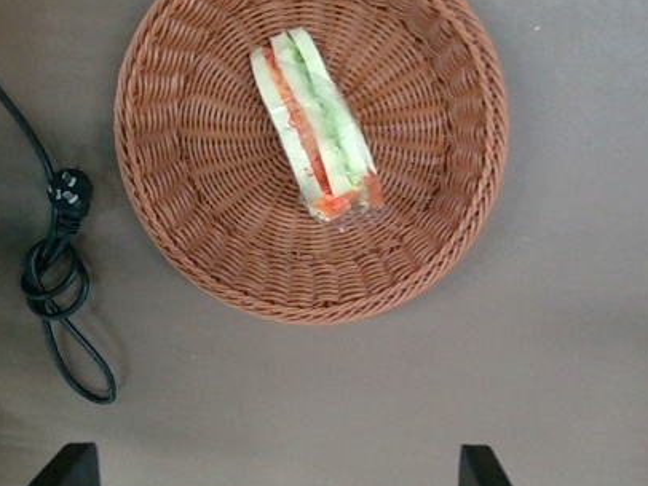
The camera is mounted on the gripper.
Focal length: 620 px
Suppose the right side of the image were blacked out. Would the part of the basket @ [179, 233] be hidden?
no
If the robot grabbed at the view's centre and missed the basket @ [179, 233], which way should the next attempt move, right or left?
left
